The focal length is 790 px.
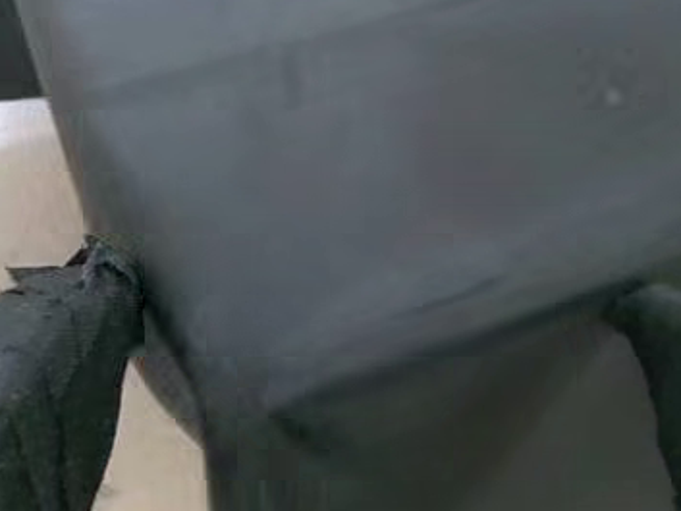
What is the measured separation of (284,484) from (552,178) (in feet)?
0.189

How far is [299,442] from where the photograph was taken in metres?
0.092

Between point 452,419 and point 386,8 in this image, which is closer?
point 452,419

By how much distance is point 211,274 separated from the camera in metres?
0.098

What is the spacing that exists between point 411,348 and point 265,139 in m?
0.041

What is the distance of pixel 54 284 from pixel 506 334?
5.5cm

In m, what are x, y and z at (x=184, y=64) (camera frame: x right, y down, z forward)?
(-0.026, -0.032, 0.129)

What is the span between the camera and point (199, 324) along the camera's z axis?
0.093m

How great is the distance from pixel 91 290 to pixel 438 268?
43 millimetres

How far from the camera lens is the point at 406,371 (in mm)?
95

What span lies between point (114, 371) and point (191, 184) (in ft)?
0.092

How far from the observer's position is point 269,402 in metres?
0.089

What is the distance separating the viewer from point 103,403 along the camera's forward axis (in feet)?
0.303

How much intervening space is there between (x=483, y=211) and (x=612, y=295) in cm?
2.0

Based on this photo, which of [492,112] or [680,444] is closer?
[680,444]

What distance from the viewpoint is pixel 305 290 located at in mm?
98

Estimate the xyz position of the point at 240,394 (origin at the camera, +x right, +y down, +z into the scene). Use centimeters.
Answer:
(-1.1, 1.5, 8.9)

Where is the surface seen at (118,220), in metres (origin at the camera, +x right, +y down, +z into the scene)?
(-0.031, -0.005, 0.110)

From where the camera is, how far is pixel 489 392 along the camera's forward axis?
106 mm

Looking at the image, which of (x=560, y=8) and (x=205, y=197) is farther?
(x=560, y=8)

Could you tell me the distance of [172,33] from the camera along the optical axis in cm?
13.6
